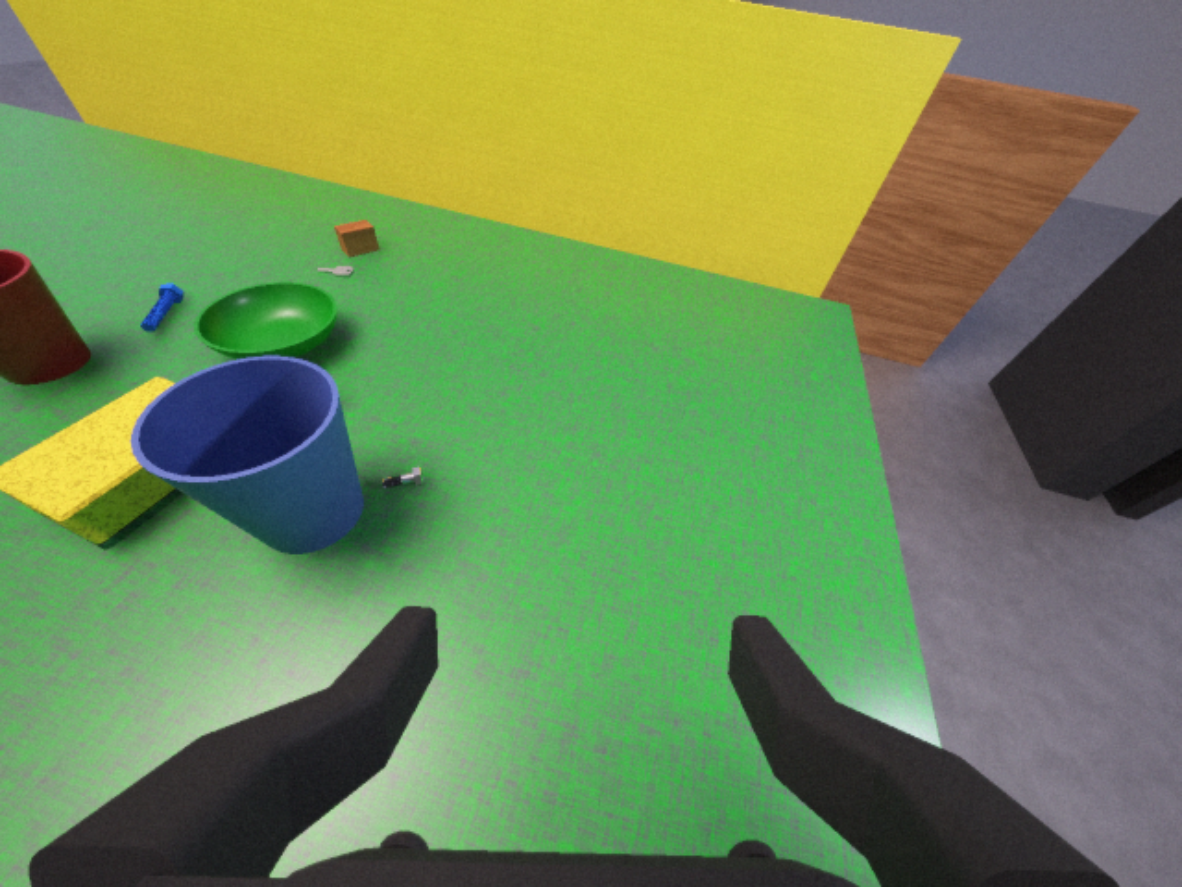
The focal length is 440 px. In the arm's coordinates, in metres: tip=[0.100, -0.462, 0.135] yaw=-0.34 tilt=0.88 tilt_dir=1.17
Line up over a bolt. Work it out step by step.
Bolt: at (405, 479)
Spot straight below the gripper: (556, 738)
Offset right in the image ≈ -0.119 m
Offset up in the image ≈ 0.148 m
Image right, in the arm's axes = (cos(yaw), sin(yaw)) = (cos(-0.34), sin(-0.34)) = (0.943, -0.333)
Image up, in the arm's axes = (-sin(yaw), cos(yaw)) = (0.333, 0.943)
Move = offset right · image right + offset up · image up = -0.119 · (0.943, -0.333) + 0.148 · (0.333, 0.943) = (-0.063, 0.179) m
Target = tip + move = (0.100, -0.462) + (-0.063, 0.179) = (0.037, -0.283) m
Distance to move = √((-0.063)² + 0.179²) = 0.190 m
Lined up before the move (within 0.02 m)? 0.190 ≥ 0.02, so no
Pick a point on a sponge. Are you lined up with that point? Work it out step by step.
Sponge: at (93, 473)
Spot straight below the gripper: (556, 738)
Offset right in the image ≈ -0.284 m
Offset up in the image ≈ 0.116 m
Image right, in the arm's axes = (cos(yaw), sin(yaw)) = (cos(-0.34), sin(-0.34)) = (0.943, -0.333)
Image up, in the arm's axes = (-sin(yaw), cos(yaw)) = (0.333, 0.943)
Move = offset right · image right + offset up · image up = -0.284 · (0.943, -0.333) + 0.116 · (0.333, 0.943) = (-0.229, 0.204) m
Target = tip + move = (0.100, -0.462) + (-0.229, 0.204) = (-0.129, -0.258) m
Distance to move = √((-0.229)² + 0.204²) = 0.307 m
Lined up (within 0.02 m)? 0.307 ≥ 0.02, so no
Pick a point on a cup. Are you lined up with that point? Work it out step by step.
Cup: at (252, 433)
Spot straight below the gripper: (556, 738)
Offset right in the image ≈ -0.202 m
Offset up in the image ≈ 0.144 m
Image right, in the arm's axes = (cos(yaw), sin(yaw)) = (cos(-0.34), sin(-0.34)) = (0.943, -0.333)
Image up, in the arm's axes = (-sin(yaw), cos(yaw)) = (0.333, 0.943)
Move = offset right · image right + offset up · image up = -0.202 · (0.943, -0.333) + 0.144 · (0.333, 0.943) = (-0.143, 0.203) m
Target = tip + move = (0.100, -0.462) + (-0.143, 0.203) = (-0.043, -0.259) m
Distance to move = √((-0.143)² + 0.203²) = 0.248 m
Lined up (within 0.02 m)? 0.248 ≥ 0.02, so no
